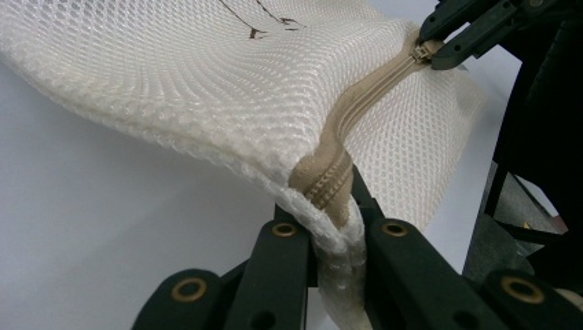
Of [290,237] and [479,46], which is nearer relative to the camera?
[290,237]

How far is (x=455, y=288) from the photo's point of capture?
0.050 meters

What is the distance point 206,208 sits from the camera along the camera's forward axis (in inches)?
4.72

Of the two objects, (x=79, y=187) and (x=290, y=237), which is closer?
(x=290, y=237)

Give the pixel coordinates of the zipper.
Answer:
[358, 103]

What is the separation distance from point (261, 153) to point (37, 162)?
8.9 centimetres

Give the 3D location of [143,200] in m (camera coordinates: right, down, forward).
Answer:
(-0.056, 0.013, 0.112)

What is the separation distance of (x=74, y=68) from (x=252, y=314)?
104 mm

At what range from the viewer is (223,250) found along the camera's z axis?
0.369 feet

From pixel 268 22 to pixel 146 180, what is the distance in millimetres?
139

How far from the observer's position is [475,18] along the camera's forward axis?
6.33 inches

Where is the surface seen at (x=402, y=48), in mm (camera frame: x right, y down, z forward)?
(63, -67, 170)

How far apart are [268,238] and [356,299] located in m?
0.027

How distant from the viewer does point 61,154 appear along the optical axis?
4.36 inches

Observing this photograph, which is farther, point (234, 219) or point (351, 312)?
point (234, 219)

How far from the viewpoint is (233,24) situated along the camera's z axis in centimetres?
18.2

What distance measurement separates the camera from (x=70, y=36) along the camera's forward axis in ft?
0.360

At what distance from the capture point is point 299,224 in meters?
0.072
